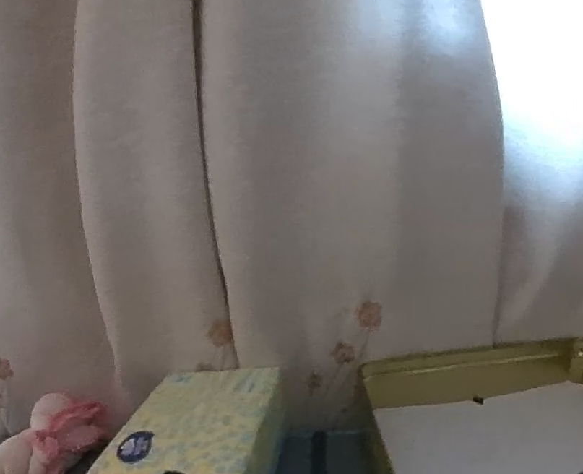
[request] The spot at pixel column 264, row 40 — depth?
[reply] Roughly 0.264 metres
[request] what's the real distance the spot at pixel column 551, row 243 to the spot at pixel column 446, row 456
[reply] Roughly 0.166 metres
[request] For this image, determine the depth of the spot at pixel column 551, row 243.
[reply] Roughly 0.271 metres
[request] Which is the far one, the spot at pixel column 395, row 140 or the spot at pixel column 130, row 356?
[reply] The spot at pixel column 130, row 356
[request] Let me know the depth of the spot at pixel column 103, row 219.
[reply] Roughly 0.287 metres
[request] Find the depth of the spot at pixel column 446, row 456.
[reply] Roughly 0.241 metres
